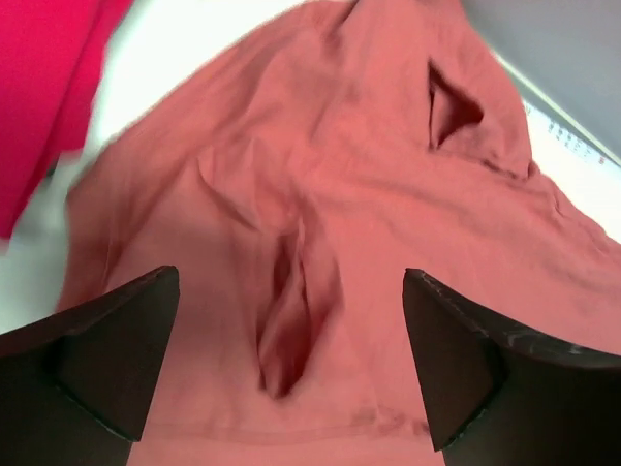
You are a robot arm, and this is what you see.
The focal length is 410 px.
foreground pick, point x=240, y=401 vs point x=595, y=180 - Point x=240, y=401
foreground pick, point x=210, y=327 vs point x=508, y=445 - Point x=508, y=445
distance point x=240, y=401 to point x=595, y=180 - 0.37m
camera depth of point x=239, y=345 - 0.25m
measured depth of point x=285, y=141 - 0.24m
